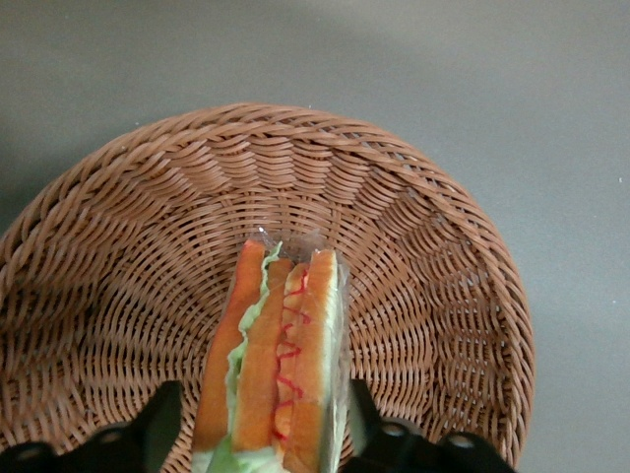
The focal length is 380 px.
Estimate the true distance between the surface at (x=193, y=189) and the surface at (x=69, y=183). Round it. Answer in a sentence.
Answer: I'd say 6 cm.
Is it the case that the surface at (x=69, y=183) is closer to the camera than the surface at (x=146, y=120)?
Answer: Yes.
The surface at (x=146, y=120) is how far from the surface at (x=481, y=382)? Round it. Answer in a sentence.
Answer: It's about 25 cm.
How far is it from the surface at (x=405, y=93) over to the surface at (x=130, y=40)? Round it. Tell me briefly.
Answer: roughly 17 cm
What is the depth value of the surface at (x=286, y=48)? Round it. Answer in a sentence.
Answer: That's 23 cm.
